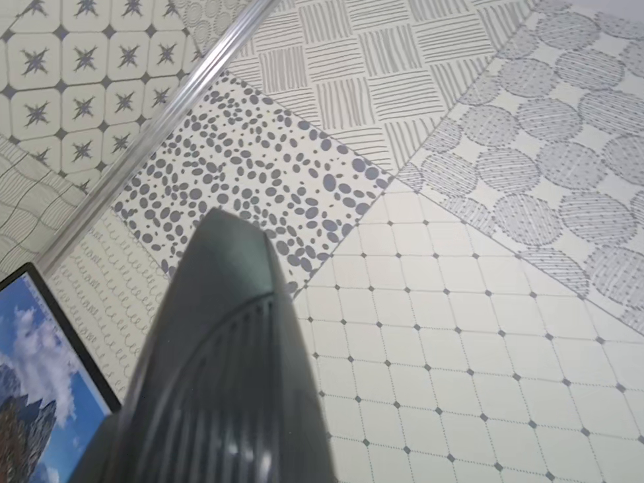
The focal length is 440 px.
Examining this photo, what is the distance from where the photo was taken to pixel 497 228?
0.65 metres

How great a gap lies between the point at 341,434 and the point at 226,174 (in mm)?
399

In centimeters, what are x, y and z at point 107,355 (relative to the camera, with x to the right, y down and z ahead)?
(-35.2, 17.9, 69.0)

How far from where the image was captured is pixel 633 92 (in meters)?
0.67

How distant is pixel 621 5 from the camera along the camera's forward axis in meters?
0.81

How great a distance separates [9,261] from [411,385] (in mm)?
676

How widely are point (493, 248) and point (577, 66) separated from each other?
10.44 inches

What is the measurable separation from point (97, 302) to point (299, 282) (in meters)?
0.36

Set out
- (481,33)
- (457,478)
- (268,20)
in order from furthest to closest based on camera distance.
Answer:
1. (268,20)
2. (481,33)
3. (457,478)

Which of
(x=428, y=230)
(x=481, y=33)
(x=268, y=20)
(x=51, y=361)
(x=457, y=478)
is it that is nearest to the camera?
(x=51, y=361)

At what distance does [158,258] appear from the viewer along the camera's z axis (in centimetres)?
72.9

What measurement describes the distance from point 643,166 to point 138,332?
69.8 centimetres

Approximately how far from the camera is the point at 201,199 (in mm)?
746

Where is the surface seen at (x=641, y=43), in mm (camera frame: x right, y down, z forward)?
(394, -245, 693)

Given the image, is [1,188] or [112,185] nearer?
[1,188]

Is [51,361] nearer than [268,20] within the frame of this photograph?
Yes

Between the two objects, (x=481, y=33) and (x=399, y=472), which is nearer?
(x=399, y=472)

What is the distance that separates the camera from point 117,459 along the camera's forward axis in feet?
0.19

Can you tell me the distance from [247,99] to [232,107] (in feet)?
0.10

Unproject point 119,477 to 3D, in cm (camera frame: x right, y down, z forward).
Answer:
(-2.6, 2.9, 5.7)

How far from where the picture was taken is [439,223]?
663 mm

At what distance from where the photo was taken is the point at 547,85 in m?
0.69

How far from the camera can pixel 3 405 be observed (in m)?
0.38
